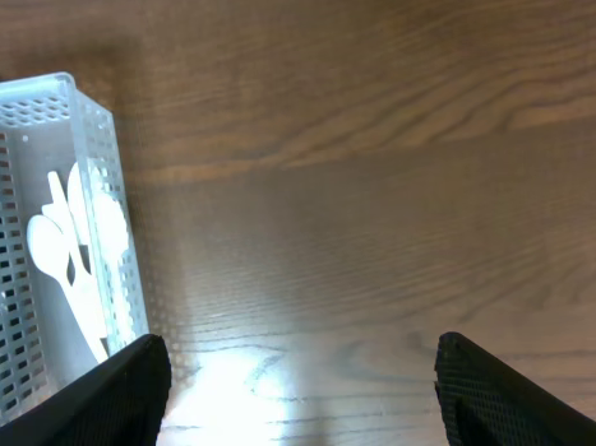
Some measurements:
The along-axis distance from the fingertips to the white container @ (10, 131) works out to 32.0 centimetres.
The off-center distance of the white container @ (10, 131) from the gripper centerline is 27.7 centimetres left.
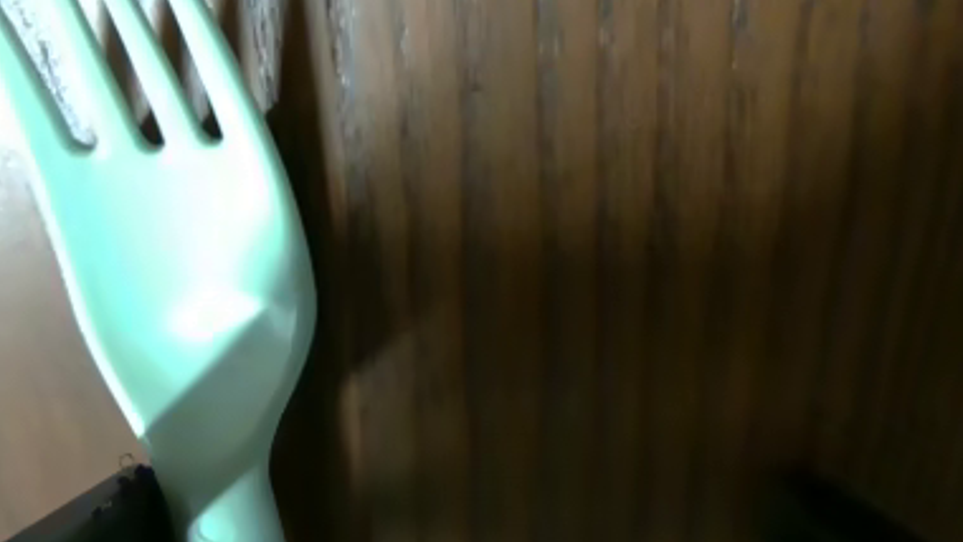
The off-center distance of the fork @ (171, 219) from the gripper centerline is 2.7 centimetres left.
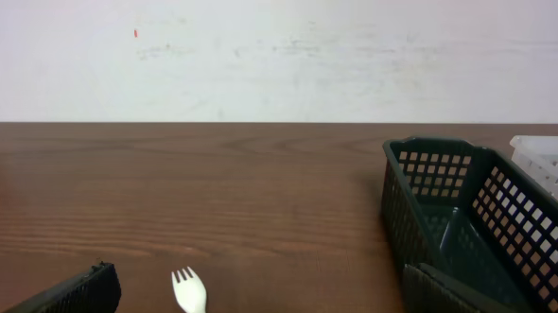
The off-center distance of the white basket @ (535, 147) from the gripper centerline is 33.6 centimetres right.
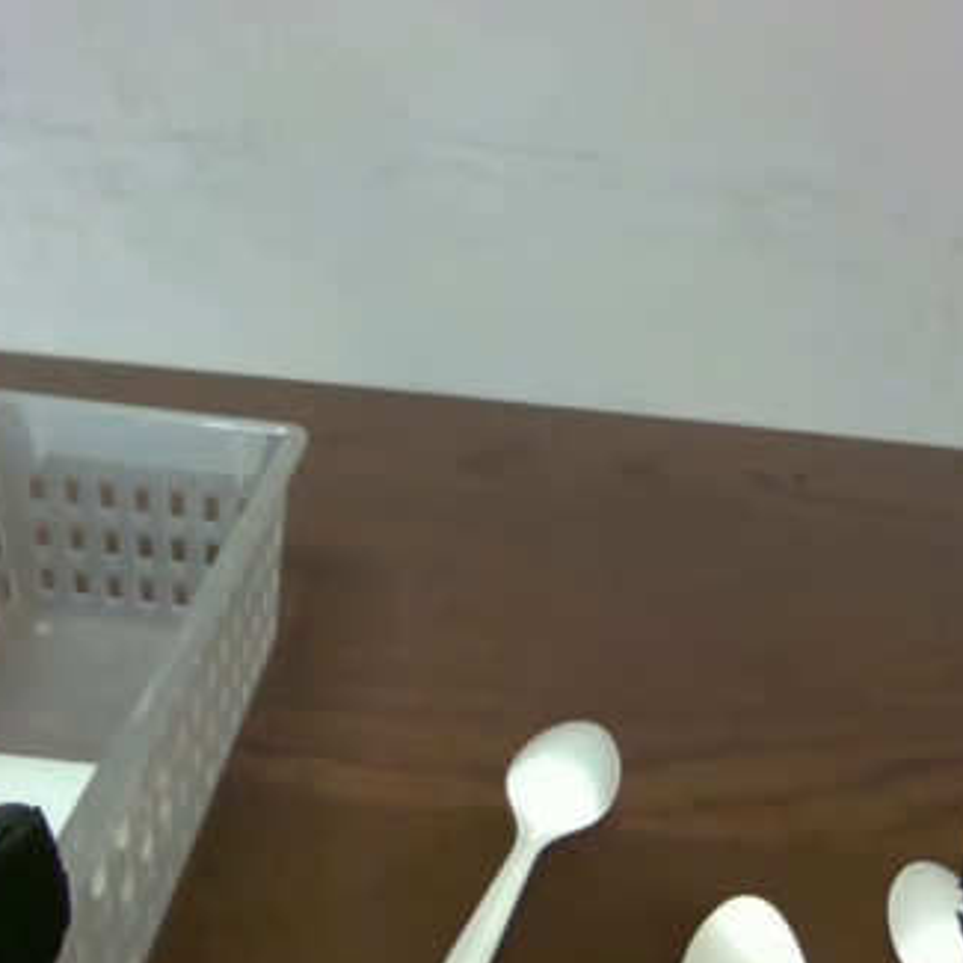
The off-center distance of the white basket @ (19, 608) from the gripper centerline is 19.1 centimetres left.
